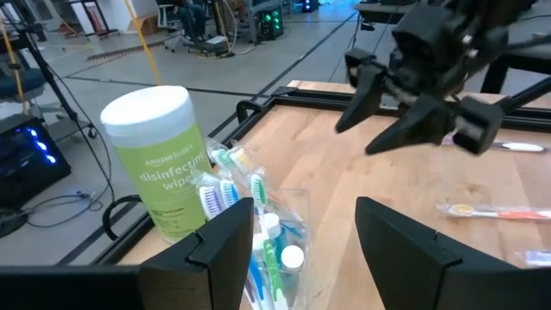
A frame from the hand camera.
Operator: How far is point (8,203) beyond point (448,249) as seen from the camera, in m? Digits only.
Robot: 1.86
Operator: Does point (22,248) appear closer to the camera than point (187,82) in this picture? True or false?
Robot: true
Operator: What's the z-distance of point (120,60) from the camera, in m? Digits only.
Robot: 4.70
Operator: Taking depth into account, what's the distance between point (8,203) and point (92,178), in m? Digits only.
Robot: 0.52
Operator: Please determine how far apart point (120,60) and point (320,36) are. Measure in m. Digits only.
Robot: 3.43
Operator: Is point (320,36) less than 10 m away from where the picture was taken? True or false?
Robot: true
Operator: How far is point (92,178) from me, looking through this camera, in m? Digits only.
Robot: 2.13
